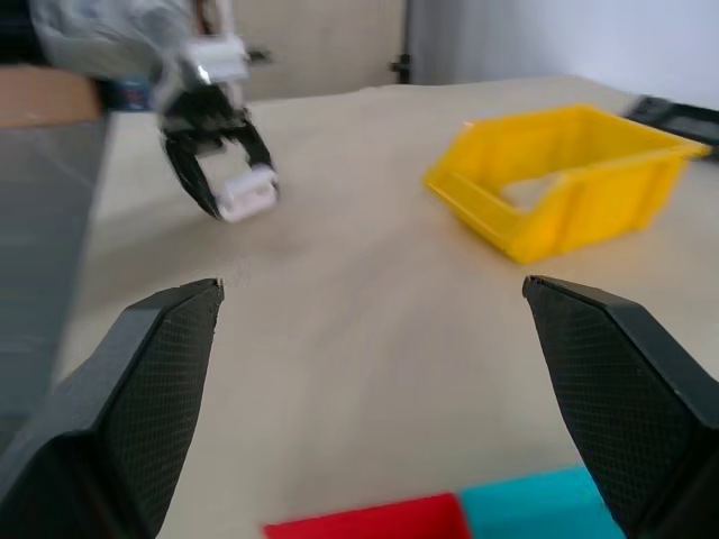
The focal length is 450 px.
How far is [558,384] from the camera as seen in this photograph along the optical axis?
0.088m

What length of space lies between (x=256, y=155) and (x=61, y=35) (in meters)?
0.166

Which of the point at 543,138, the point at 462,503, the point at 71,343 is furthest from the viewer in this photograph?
the point at 543,138

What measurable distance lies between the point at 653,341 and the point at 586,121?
427 millimetres

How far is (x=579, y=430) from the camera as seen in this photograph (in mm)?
80

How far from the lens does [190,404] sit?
0.080 meters

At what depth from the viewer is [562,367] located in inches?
3.44

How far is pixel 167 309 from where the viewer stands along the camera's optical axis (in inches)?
2.93

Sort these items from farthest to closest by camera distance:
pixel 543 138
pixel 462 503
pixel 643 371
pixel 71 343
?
pixel 543 138 → pixel 71 343 → pixel 462 503 → pixel 643 371

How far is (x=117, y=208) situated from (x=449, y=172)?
12.29 inches

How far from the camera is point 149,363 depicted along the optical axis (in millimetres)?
66

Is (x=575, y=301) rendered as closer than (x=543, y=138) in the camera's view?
Yes

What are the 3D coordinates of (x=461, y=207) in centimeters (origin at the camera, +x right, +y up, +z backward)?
(8.7, 5.1, -36.0)

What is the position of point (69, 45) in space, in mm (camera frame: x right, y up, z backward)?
(-217, 171, -332)

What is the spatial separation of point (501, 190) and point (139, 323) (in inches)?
15.34

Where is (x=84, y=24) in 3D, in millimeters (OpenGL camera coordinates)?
(-201, 184, -325)

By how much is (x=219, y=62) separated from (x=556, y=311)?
0.979ft

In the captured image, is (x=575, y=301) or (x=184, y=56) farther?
(x=184, y=56)

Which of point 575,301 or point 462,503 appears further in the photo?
point 462,503

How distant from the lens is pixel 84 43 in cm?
33.2

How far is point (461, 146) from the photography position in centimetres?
36.4

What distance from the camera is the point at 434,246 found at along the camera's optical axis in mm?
373
